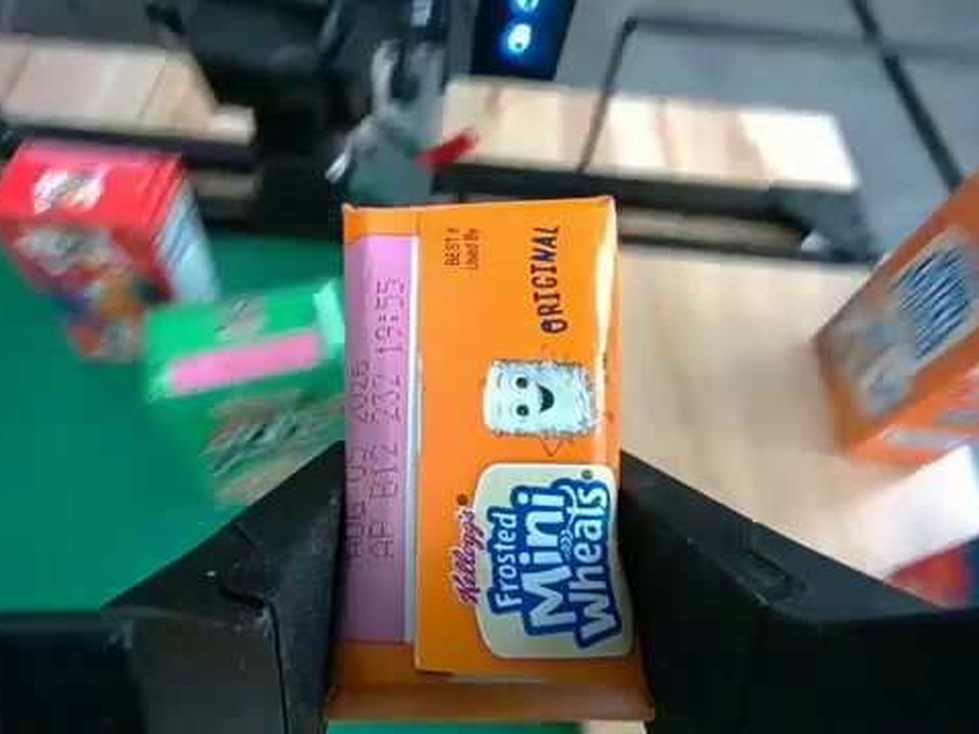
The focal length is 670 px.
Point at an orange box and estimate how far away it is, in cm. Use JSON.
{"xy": [949, 343], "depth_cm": 25.8}
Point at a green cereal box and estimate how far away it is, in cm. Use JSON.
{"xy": [243, 353], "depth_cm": 24.0}
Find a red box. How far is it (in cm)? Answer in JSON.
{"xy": [88, 213], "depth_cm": 27.9}
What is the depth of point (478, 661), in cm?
8.3
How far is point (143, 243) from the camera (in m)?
0.29
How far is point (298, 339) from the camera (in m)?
0.24
